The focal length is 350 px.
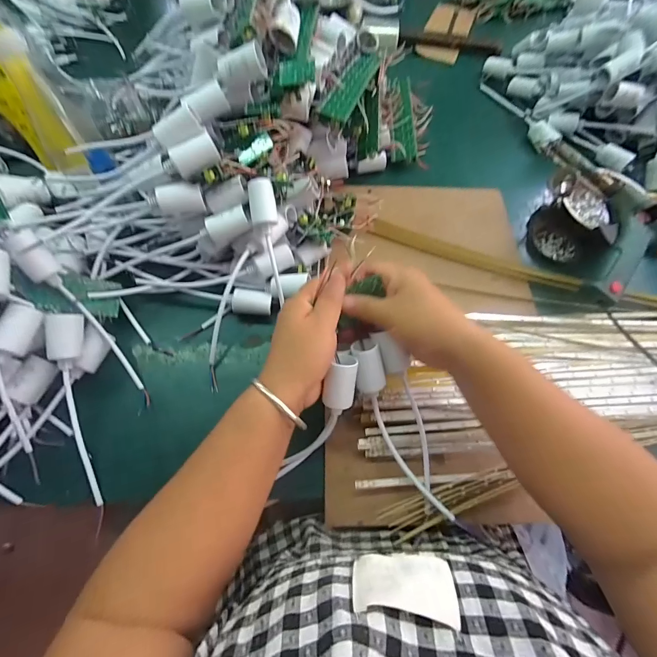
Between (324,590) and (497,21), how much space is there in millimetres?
1010

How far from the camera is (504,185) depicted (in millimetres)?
572

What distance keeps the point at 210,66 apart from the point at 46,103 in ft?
0.595

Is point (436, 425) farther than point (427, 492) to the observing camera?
Yes

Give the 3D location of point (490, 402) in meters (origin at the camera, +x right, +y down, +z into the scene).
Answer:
(0.134, 0.061, 0.284)

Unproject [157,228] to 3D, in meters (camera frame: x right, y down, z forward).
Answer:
(-0.211, -0.123, 0.426)

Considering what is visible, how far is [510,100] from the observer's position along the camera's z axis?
0.606 metres

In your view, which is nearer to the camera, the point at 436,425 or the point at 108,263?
the point at 436,425

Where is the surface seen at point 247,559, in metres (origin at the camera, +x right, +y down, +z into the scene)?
(-0.080, 0.230, 0.343)

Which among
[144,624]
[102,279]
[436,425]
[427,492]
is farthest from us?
[102,279]

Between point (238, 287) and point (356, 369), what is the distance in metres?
0.182

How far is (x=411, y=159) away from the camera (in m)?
0.520

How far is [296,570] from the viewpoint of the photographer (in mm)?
220

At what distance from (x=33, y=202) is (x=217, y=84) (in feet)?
0.793

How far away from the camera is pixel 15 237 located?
0.323 meters

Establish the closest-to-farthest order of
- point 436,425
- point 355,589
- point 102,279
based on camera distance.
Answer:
1. point 355,589
2. point 436,425
3. point 102,279

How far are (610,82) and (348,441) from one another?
616 millimetres

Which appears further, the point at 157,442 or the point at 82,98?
the point at 82,98

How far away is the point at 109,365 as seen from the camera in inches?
14.80

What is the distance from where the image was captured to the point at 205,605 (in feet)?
0.792

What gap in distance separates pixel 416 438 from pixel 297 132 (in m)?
0.384

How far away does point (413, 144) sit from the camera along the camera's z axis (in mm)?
519

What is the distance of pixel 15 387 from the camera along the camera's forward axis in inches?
12.87
